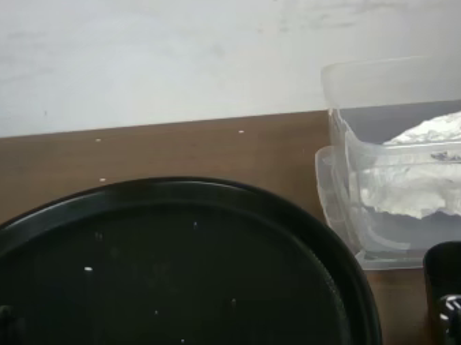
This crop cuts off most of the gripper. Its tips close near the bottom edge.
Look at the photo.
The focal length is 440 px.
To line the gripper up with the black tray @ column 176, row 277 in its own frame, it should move 5 cm to the left and 15 cm down.
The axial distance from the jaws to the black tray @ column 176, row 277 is 21 cm.
